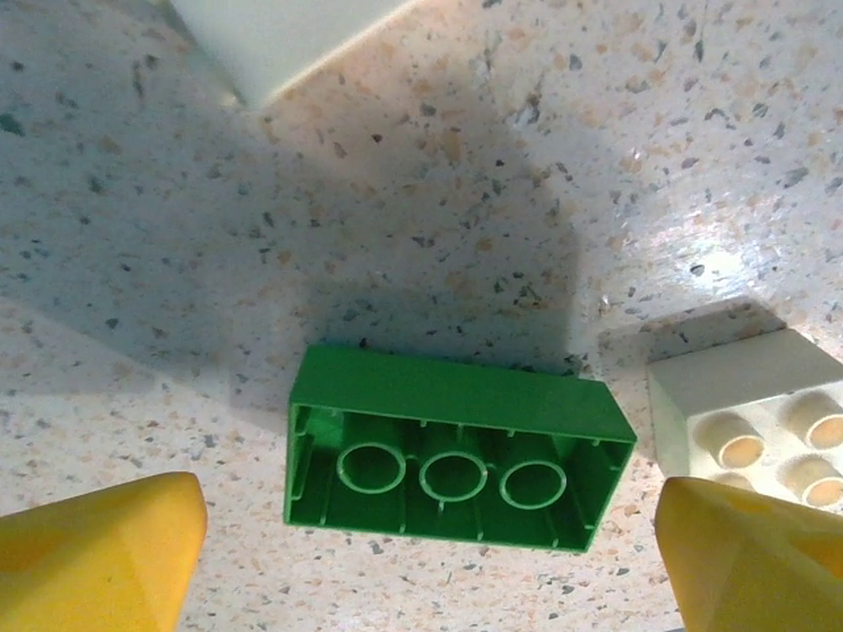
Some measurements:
If someone meant to list the green lego at pixel (456,454) and the cream lego at pixel (752,421) from right to left but mistakenly went left to right, which would they name first, the cream lego at pixel (752,421) or the green lego at pixel (456,454)? the green lego
Turning the picture a quarter turn clockwise, is the cream lego at pixel (752,421) then above or below the green lego at pixel (456,454)? below
